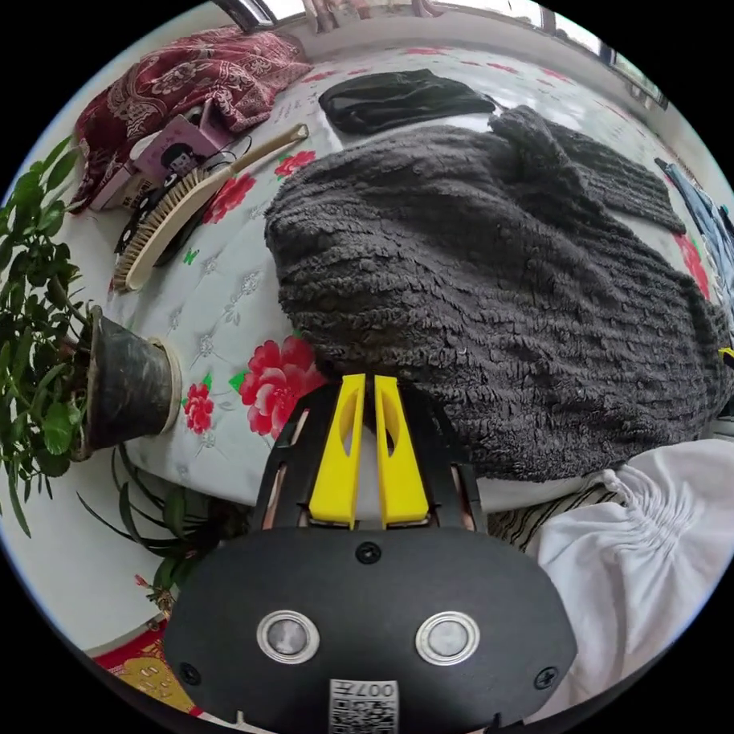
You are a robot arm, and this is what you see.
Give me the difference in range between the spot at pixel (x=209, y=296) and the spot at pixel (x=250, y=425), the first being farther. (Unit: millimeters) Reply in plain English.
Along the optical axis, the spot at pixel (x=209, y=296) is offset behind the spot at pixel (x=250, y=425) by 48 mm.

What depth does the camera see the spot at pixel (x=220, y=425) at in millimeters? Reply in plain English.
The spot at pixel (x=220, y=425) lies at roughly 290 mm from the camera.

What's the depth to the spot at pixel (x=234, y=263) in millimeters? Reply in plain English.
The estimated depth of the spot at pixel (x=234, y=263) from the camera is 317 mm.

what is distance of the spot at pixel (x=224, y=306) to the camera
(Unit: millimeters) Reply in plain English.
In this image, the depth of the spot at pixel (x=224, y=306) is roughly 312 mm.

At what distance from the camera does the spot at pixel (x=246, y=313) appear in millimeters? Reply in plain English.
The camera is separated from the spot at pixel (x=246, y=313) by 299 mm.

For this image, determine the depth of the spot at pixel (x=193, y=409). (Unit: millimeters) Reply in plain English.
From where the picture was taken, the spot at pixel (x=193, y=409) is about 311 mm away.

